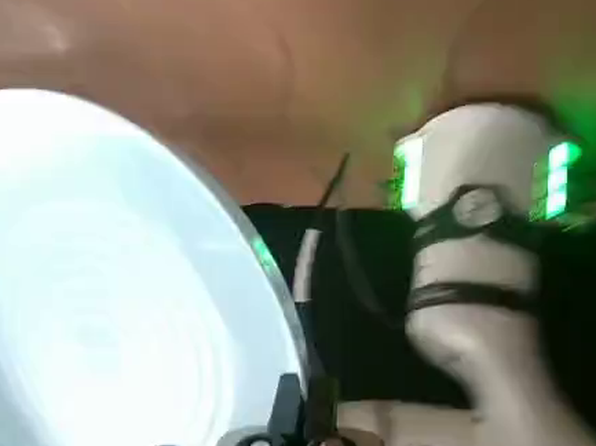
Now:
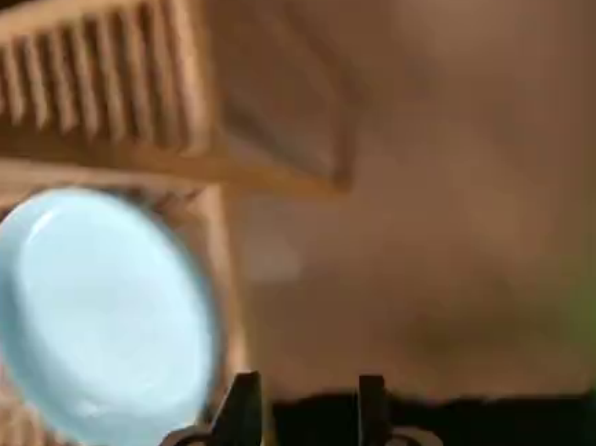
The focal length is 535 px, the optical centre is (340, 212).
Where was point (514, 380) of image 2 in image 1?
[305, 188]
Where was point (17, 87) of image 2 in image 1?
out of view
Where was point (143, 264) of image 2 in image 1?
out of view
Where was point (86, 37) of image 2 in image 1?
out of view
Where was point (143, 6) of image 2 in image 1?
out of view
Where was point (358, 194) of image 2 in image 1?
out of view
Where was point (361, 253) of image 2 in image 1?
[124, 33]
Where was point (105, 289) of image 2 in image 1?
out of view
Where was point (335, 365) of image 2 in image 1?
hidden
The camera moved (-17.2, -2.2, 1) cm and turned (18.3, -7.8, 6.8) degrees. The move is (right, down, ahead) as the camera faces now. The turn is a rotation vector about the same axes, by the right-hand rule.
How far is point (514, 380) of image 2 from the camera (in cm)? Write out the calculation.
In image 1: (305, 188)
Lens distortion: small
Corrected for the turn = (305, 188) rotated by (-18.3, 7.8, -6.8) degrees = (386, 363)
Disparity in x = 386 - 514 = -128 px
Pixels from centre = 386 - 340 = 46 px
Depth = (focal length * move right - pixels from centre * move ahead) / disparity = (535 * (-17.2) - 46 * 1) / (-128) = (-9202 - 46) / (-128) = -9248 / (-128) = 72.2 cm
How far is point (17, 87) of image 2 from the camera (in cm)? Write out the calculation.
In image 1: out of view, so can't triangulate
Depth by eye: about 38.8 cm
